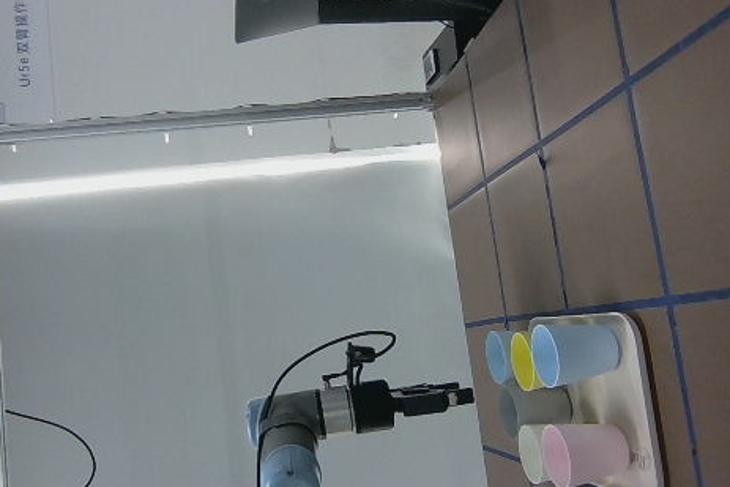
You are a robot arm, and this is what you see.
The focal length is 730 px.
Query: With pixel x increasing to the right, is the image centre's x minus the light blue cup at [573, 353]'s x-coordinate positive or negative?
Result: negative
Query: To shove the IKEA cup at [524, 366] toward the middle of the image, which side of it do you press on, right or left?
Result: right
